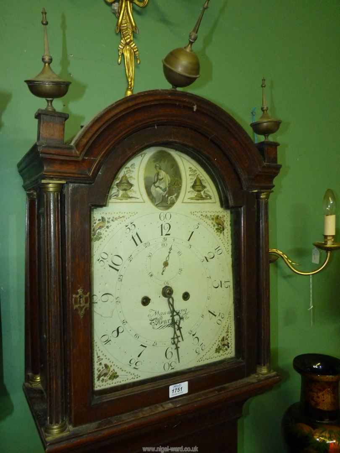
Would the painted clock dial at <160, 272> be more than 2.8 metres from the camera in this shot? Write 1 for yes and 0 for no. 0
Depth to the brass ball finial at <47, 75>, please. 1.050 metres from the camera.
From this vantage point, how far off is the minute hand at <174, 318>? Close to 1.193 metres.
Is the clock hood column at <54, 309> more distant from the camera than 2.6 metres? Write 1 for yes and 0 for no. 0
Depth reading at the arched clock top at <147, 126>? It's about 1.135 metres away.
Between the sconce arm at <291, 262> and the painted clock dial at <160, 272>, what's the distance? About 0.466 metres.
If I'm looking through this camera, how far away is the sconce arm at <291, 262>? It's roughly 1.512 metres from the lens.
